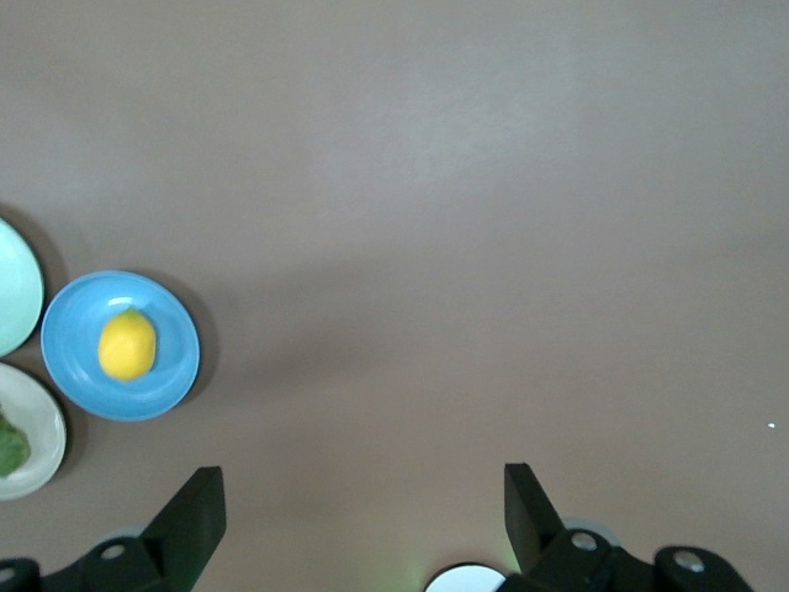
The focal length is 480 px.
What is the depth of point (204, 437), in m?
0.665
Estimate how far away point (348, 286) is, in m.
0.618
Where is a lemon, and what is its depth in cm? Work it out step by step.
Location: (127, 342)
Opposite edges: (113, 319), (141, 375)
Apparent size = √((141 − 113)² + (375 − 319)²) = 63 px
Real size ≈ 7.7 cm
Distance from the camera = focal length × real size / apparent size = 480 × 7.7 / 63 = 58.7 cm
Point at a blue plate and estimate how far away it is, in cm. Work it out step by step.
Location: (78, 315)
Opposite edges: (42, 345), (199, 345)
Apparent size = 199 − 42 = 157 px
Real size ≈ 19.9 cm
Distance from the camera = focal length × real size / apparent size = 480 × 19.9 / 157 = 60.8 cm
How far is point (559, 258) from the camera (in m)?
0.611
